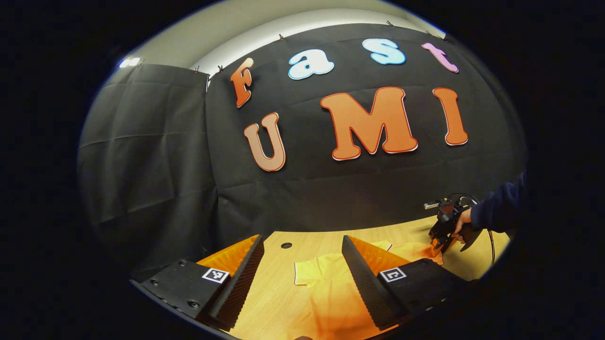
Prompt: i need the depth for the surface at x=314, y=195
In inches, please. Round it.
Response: It's roughly 27 in from the lens.

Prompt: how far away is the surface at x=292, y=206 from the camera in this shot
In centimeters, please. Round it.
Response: The depth is 73 cm.

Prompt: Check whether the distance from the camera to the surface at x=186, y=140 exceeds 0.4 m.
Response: yes

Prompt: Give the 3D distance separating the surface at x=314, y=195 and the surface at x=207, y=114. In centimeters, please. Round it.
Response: Around 101 cm, point to point.

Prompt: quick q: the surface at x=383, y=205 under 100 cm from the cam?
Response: yes

